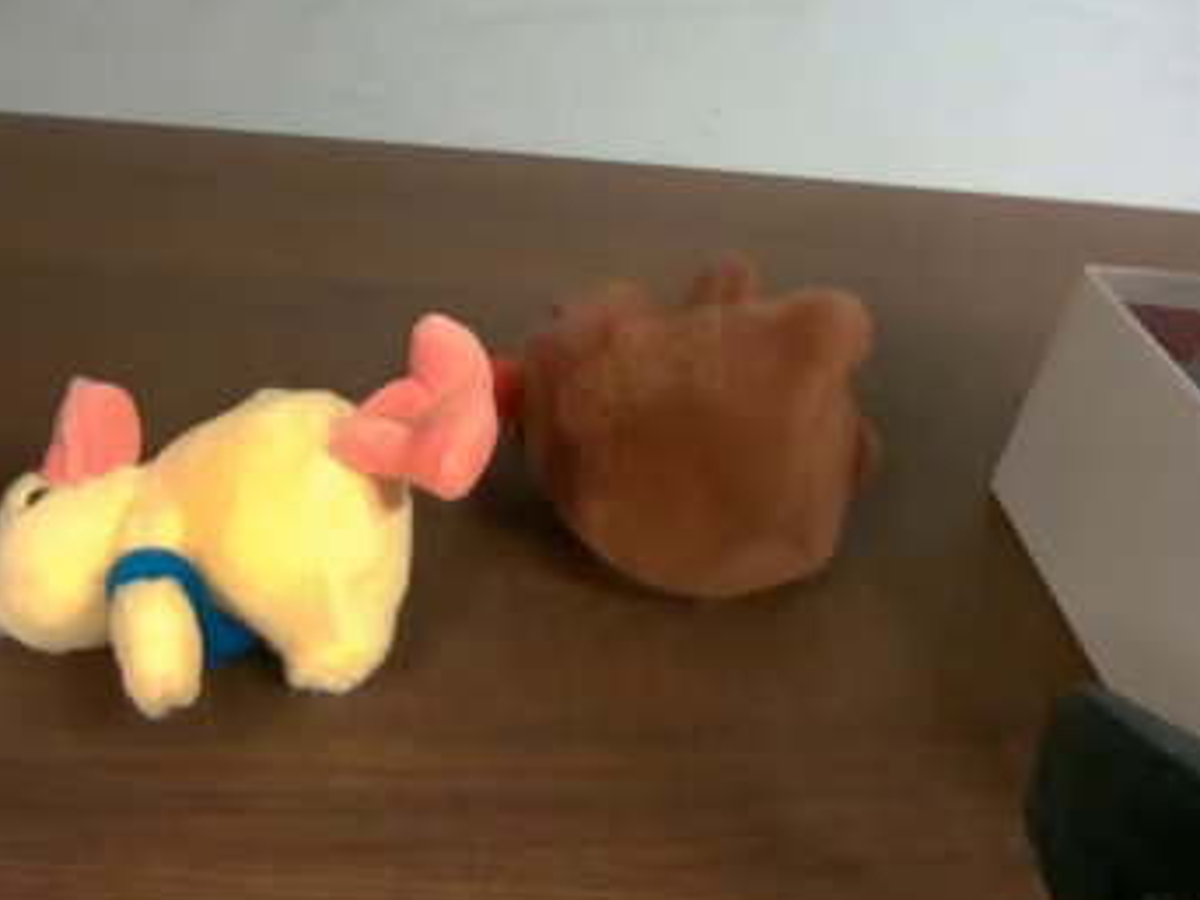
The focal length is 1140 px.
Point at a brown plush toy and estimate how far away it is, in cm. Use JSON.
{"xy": [680, 404], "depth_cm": 32.8}
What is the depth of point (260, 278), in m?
0.492
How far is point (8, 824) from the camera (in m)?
0.267
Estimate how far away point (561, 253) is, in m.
0.539
